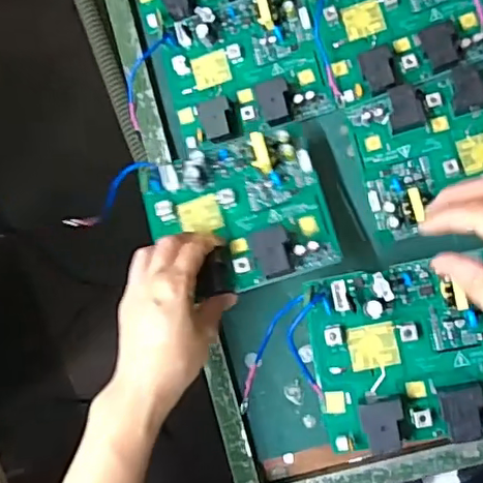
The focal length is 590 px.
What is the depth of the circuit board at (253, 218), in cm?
43.6
